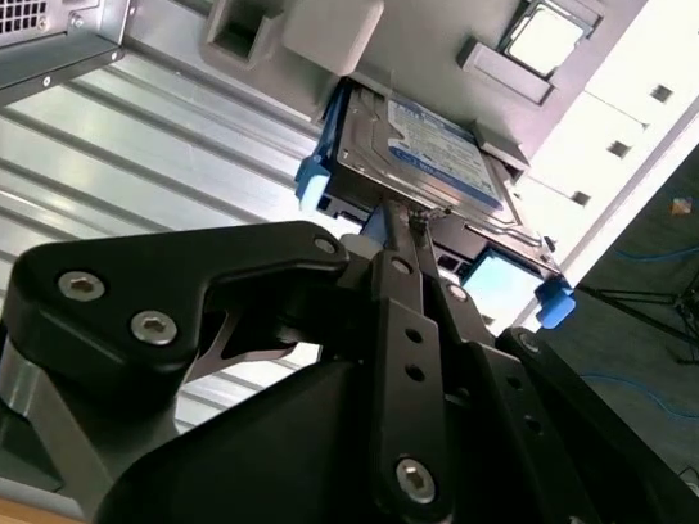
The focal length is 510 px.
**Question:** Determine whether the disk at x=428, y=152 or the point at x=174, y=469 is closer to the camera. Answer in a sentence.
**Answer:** Looking at the disk at x=428, y=152 and the point at x=174, y=469, what sits nearer the lens is the point at x=174, y=469.

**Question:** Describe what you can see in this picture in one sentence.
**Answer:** A black gripper reaches into a grey metal computer case, with its fingertips at the edge of a hard drive that has blue plastic tabs at its sides.

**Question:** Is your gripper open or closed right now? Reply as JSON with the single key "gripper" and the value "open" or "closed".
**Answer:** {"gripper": "closed"}

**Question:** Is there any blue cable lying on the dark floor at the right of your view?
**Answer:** Yes, there is.

